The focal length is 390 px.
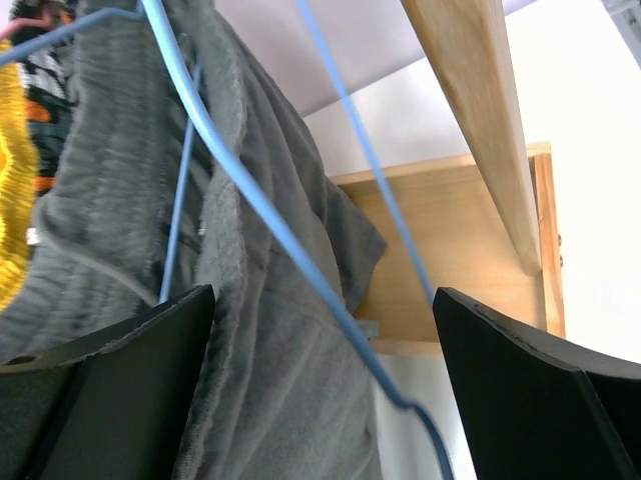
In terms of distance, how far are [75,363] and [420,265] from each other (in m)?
0.458

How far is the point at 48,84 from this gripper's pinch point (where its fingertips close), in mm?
226

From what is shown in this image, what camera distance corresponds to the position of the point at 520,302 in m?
0.445

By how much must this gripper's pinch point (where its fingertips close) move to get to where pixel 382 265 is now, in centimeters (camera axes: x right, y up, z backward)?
(7.8, -1.1, -38.4)

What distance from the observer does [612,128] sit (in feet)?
1.492

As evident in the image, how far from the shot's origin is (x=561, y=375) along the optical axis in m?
0.069

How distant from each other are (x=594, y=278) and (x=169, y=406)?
1.517ft

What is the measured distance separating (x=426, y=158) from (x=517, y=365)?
1.657 ft

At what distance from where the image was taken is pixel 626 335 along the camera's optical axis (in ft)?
1.306

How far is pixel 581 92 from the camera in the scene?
0.483 metres

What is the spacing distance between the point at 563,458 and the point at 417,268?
0.433 meters

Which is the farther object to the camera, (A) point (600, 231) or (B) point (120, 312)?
(A) point (600, 231)

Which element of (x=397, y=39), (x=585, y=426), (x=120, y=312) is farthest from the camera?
(x=397, y=39)

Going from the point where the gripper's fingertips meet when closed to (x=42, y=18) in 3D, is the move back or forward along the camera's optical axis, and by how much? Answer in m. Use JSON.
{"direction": "forward", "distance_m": 0.100}

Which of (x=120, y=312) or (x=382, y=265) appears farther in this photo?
(x=382, y=265)

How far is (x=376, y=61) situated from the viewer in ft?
1.960

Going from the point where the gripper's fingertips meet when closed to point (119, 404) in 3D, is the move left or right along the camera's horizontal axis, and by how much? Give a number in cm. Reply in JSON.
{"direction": "left", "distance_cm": 4.3}

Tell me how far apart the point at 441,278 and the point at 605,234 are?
185mm

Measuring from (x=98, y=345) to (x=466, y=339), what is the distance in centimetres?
9.8

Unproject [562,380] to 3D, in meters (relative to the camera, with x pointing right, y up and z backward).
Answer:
(0.042, -0.024, -0.069)

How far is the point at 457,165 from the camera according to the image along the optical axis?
47.5 cm

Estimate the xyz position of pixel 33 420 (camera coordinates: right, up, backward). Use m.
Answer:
(-0.045, -0.027, -0.060)

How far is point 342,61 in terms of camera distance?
592 mm

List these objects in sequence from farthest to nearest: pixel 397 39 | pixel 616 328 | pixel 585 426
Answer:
pixel 397 39 → pixel 616 328 → pixel 585 426

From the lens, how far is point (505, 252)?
1.540 feet

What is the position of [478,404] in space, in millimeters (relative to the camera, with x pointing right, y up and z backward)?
(43, -44, -109)

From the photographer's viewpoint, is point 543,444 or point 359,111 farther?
point 359,111
